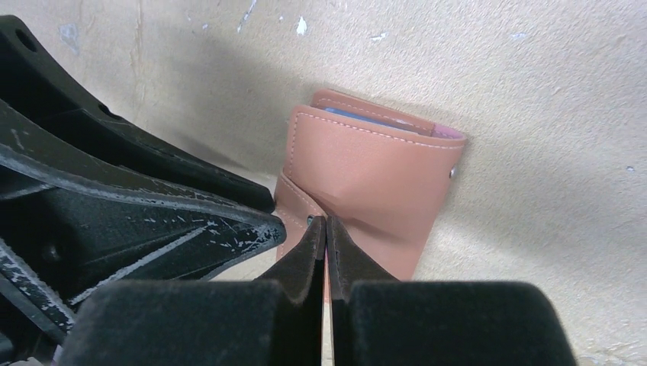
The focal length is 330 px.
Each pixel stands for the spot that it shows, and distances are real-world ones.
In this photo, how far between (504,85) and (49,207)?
17.1 cm

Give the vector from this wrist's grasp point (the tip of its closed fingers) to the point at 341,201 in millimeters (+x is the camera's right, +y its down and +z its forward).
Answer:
(7, -9, 11)

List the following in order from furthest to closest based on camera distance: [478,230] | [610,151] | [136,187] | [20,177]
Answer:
1. [478,230]
2. [610,151]
3. [136,187]
4. [20,177]

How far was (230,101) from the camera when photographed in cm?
18.0

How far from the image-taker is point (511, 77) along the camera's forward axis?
13.4cm

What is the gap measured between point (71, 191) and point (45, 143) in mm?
17

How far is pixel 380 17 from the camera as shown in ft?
0.46

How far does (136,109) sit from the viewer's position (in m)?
0.20

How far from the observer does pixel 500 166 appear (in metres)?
0.15

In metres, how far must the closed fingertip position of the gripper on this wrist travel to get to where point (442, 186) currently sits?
0.06

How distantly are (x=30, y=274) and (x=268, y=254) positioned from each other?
0.425 feet

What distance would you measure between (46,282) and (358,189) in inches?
4.67

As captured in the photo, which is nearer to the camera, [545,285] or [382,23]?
[382,23]

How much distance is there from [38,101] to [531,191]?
19.6 cm

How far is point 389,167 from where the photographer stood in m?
0.15

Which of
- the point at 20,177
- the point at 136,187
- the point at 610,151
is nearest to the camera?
the point at 20,177

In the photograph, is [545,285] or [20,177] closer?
[20,177]

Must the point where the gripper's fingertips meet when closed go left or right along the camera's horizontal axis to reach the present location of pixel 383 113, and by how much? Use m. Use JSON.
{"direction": "right", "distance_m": 0.027}

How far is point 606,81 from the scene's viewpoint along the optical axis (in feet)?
0.41

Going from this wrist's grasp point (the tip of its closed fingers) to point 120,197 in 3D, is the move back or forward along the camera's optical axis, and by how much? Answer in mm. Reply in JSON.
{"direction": "back", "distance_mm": 46}

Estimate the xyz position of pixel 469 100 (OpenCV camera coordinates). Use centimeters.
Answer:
(6.0, -3.8, 14.3)

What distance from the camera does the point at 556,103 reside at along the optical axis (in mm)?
133

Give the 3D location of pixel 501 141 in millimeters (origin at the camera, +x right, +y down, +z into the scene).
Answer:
(75, -21, 145)

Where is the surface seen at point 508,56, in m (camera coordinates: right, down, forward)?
(0.072, -0.053, 0.132)

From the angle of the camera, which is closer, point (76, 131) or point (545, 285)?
point (76, 131)

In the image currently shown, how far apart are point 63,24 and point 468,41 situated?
0.747 ft

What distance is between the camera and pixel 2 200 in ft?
0.30
